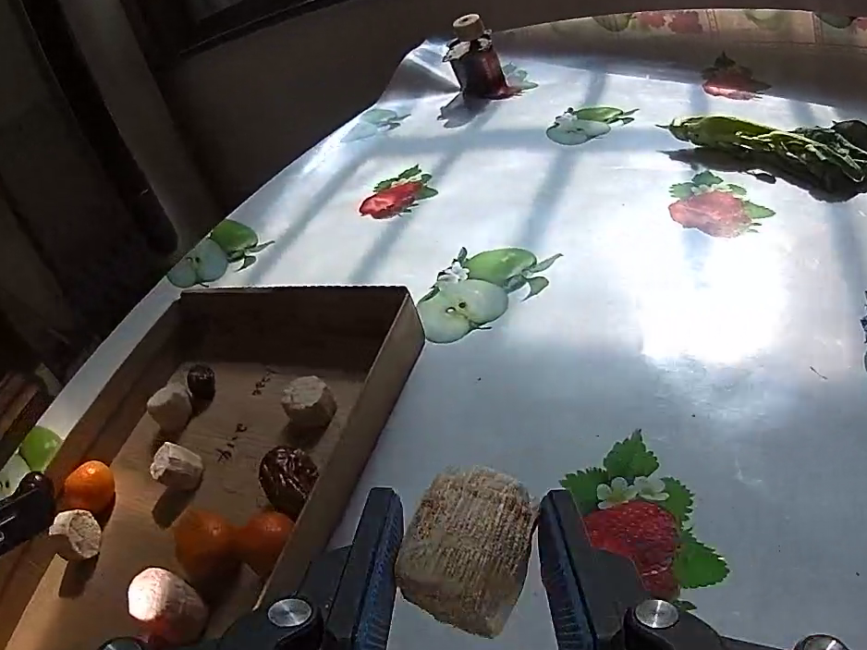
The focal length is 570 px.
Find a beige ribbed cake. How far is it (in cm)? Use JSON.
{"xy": [468, 547], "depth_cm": 10.2}
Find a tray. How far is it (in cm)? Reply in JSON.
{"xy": [396, 355], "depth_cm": 29.2}
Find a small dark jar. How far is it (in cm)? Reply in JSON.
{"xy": [478, 65], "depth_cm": 59.8}
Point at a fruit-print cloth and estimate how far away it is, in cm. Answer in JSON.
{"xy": [750, 365], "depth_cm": 25.5}
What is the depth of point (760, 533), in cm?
19.7
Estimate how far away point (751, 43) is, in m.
0.49
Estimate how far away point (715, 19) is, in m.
0.50
